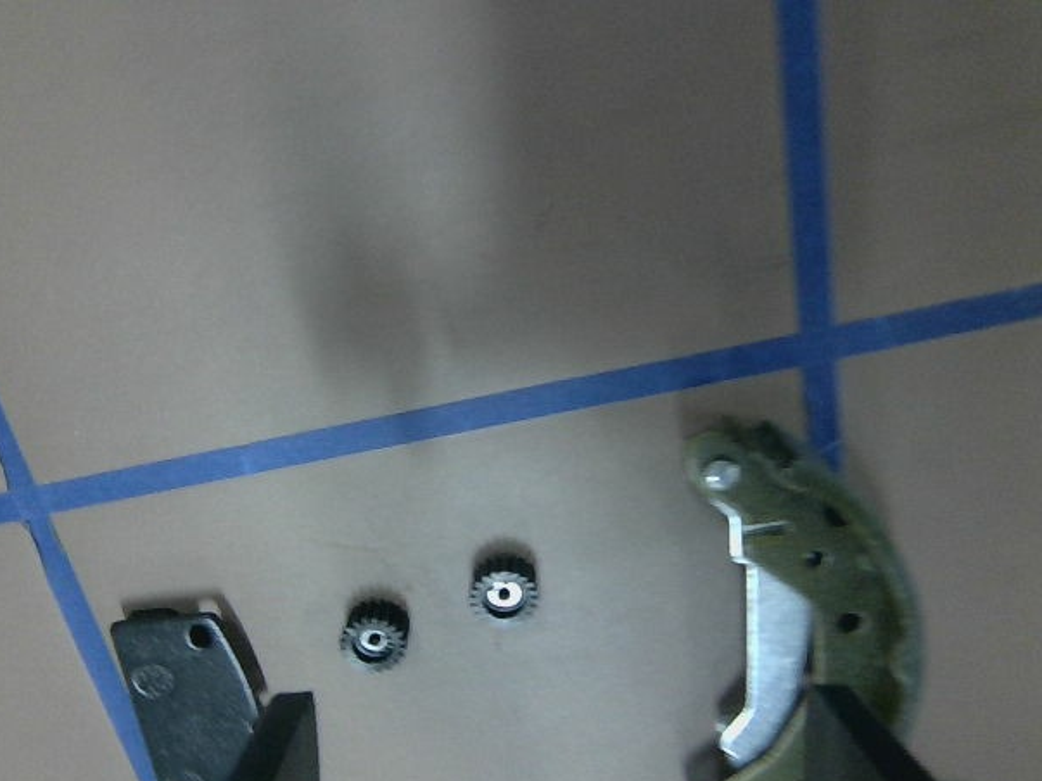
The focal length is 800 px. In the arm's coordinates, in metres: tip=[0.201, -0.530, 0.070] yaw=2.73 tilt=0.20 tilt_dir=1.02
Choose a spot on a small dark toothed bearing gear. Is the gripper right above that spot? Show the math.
Small dark toothed bearing gear: at (375, 631)
Where the gripper would land: (543, 520)
Offset right in the picture ≈ -0.052 m
Offset up in the picture ≈ -0.036 m
Picture right, in the arm's axes = (cos(yaw), sin(yaw)) = (cos(2.73), sin(2.73)) = (-0.916, 0.400)
Picture up, in the arm's axes = (-sin(yaw), cos(yaw)) = (-0.400, -0.916)
Move = offset right × picture right + offset up × picture up = -0.052 × (-0.916, 0.400) + (-0.036) × (-0.400, -0.916) = (0.062, 0.012) m
Goal = tip + move = (0.201, -0.530) + (0.062, 0.012) = (0.263, -0.518) m
Length of the move = √(0.062² + 0.012²) = 0.063 m
Lined up (within 0.02 m)? 0.063 ≥ 0.02, so no
